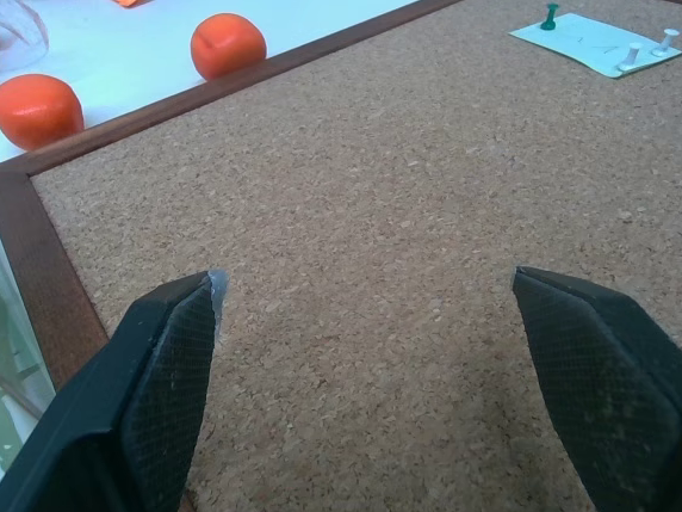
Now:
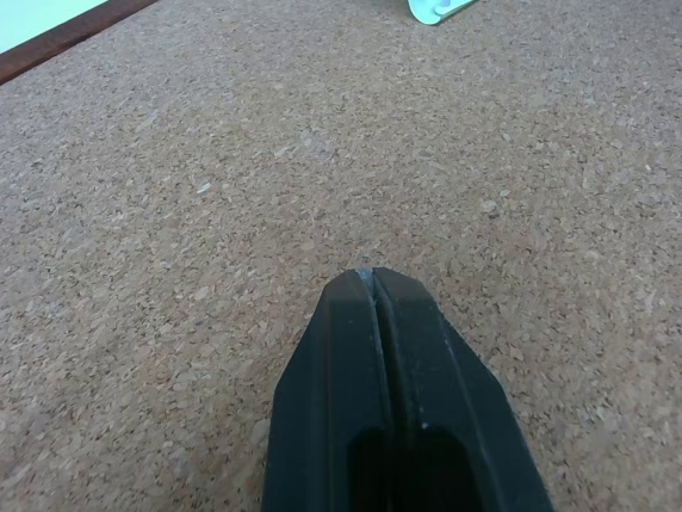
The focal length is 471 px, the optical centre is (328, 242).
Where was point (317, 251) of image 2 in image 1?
[487, 216]
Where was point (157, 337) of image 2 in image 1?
[375, 241]
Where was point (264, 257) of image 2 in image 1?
[449, 212]
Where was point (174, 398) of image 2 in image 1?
[383, 274]
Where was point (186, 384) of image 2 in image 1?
[390, 270]
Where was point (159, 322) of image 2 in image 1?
[376, 234]
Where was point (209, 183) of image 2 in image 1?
[417, 160]
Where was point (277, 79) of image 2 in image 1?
[475, 100]
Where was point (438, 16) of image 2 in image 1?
[620, 71]
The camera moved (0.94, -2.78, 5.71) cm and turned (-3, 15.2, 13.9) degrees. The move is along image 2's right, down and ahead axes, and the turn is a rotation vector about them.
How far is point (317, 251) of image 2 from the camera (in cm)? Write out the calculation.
Same point in image 1: (487, 216)
Lens distortion: small
Without the rotation = (487, 216) rotated by (3, -15.2, -13.9) degrees = (345, 172)
Shift in y = 172 - 251 = -79 px
Pixels from centre = 172 - 242 = -70 px
Depth = (focal length · move down - pixels from centre · move ahead) / shift = (471 · (-2.78) - (-70) · 5.71) / (-79) = (-1309.38 - (-399.7)) / (-79) = -909.68 / (-79) = 11.5 cm
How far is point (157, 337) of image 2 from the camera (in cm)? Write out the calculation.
Same point in image 1: (375, 241)
Lens distortion: small
Without the rotation = (375, 241) rotated by (3, -15.2, -13.9) degrees = (246, 220)
Shift in y = 220 - 337 = -117 px
Pixels from centre = 220 - 242 = -22 px
Depth = (focal length · move down - pixels from centre · move ahead) / shift = (471 · (-2.78) - (-22) · 5.71) / (-117) = (-1309.38 - (-125.62)) / (-117) = -1183.76 / (-117) = 10.1 cm
